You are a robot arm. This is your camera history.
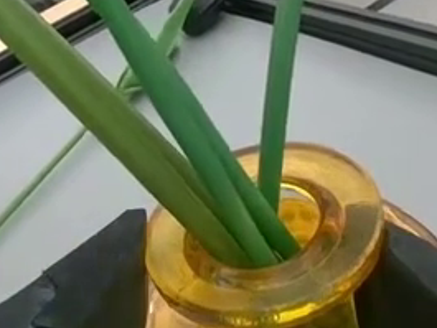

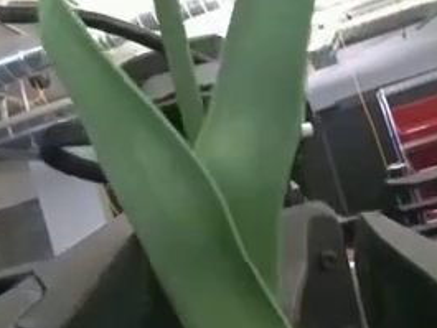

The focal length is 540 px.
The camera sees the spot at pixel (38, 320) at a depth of 6.2cm.
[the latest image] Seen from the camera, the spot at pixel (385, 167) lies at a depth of 432.2cm.
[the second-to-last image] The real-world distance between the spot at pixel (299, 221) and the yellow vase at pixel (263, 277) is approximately 1.6cm.
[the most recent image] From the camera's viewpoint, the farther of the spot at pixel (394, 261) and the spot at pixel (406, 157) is the spot at pixel (406, 157).
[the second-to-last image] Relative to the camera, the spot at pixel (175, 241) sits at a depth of 9.9cm.
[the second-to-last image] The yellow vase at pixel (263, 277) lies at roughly 8.9cm from the camera.
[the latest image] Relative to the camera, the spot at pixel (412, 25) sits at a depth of 462.8cm.
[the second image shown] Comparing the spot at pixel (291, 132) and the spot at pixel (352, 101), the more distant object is the spot at pixel (352, 101).
